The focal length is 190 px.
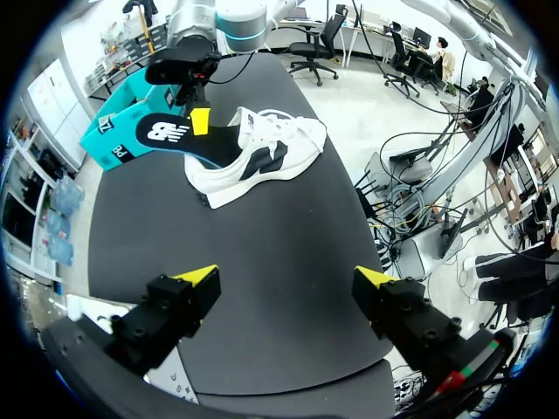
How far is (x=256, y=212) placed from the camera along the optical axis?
0.328m

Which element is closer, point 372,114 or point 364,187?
point 364,187

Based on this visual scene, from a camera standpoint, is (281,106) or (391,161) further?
(391,161)

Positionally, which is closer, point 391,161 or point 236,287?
point 236,287

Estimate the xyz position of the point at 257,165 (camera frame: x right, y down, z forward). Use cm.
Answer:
(-4.4, -6.6, 29.8)

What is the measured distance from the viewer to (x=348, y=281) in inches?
10.88

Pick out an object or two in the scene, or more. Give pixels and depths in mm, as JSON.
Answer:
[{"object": "sneaker", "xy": [263, 157], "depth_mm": 296}]

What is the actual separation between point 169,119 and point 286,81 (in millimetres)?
487

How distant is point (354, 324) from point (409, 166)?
986 millimetres

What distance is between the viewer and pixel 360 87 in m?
1.923

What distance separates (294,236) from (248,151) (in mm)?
160

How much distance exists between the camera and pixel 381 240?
35.11 inches

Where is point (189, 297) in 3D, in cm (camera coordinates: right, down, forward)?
(-4.1, 4.0, 6.6)

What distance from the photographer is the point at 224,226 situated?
1.036 feet

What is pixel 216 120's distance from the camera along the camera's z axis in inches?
17.34

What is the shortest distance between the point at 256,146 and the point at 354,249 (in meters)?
0.239

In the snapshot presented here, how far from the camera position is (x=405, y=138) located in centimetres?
153.3

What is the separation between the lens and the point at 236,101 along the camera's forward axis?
0.482 meters
